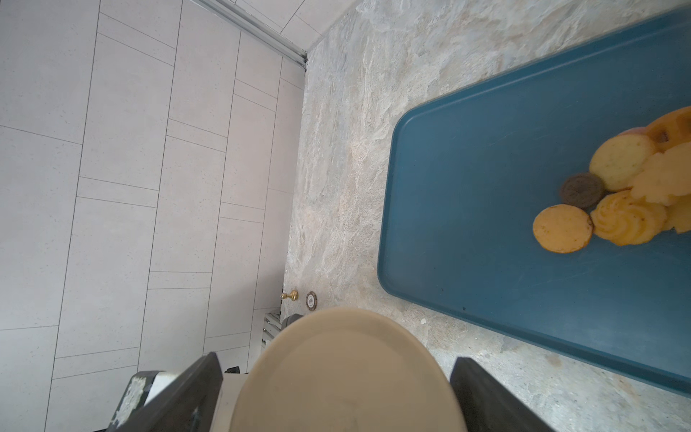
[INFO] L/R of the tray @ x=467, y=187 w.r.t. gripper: right
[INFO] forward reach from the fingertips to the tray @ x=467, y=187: 0.24 m
